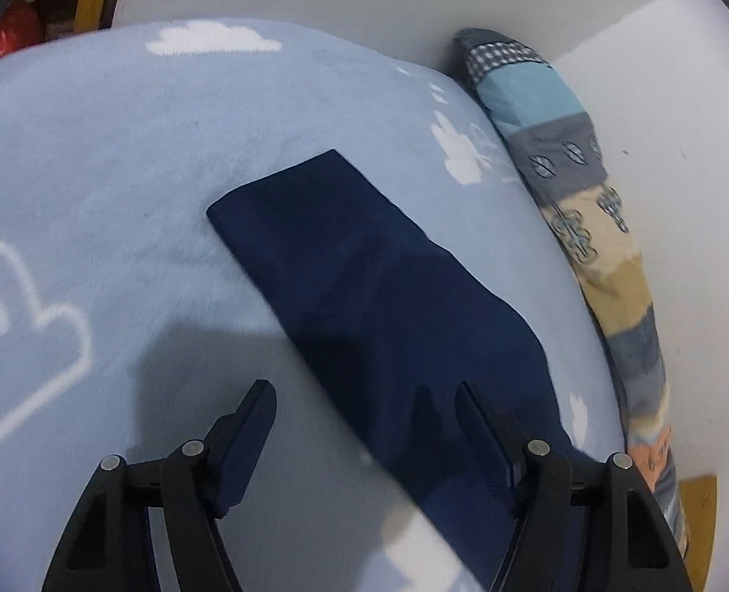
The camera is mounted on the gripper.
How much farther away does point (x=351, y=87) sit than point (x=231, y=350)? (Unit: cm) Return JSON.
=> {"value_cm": 13.6}
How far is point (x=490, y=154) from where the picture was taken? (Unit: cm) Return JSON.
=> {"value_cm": 43.0}
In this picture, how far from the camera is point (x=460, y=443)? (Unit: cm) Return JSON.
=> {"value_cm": 16.0}
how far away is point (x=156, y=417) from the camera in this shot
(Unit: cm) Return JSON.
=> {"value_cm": 9.5}
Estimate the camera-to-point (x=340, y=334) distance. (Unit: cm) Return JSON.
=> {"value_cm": 14.9}
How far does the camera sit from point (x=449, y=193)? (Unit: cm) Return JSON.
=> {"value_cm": 28.8}
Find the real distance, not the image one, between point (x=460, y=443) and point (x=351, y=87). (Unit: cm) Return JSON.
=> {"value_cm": 31.7}
